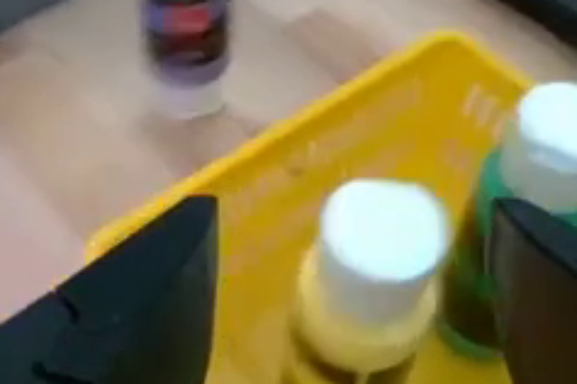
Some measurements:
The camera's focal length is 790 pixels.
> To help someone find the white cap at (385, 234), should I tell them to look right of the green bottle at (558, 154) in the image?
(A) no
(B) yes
(A)
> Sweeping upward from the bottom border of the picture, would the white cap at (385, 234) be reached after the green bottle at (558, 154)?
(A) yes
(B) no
(B)
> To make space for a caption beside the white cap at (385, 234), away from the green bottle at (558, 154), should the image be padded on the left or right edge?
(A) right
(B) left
(B)
